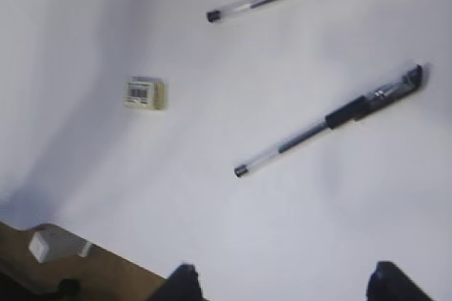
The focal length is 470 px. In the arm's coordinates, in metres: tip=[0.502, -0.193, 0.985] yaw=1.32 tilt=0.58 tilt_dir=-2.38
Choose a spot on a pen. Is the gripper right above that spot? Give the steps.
Pen: at (385, 95)
Spot straight below the gripper: (427, 183)
Offset right in the image ~ -0.027 m
Offset up in the image ~ 0.055 m
Image right, in the arm's axes = (cos(yaw), sin(yaw)) = (cos(1.32), sin(1.32)) = (0.248, 0.969)
Image up, in the arm's axes = (-sin(yaw), cos(yaw)) = (-0.969, 0.248)
Move = offset right * image right + offset up * image up = -0.027 * (0.248, 0.969) + 0.055 * (-0.969, 0.248) = (-0.060, -0.013) m
New position = tip + move = (0.502, -0.193) + (-0.060, -0.013) = (0.442, -0.206) m
Length of the move = sqrt((-0.060)**2 + (-0.013)**2) = 0.061 m
Lined up (within 0.02 m)? 0.061 >= 0.02, so no
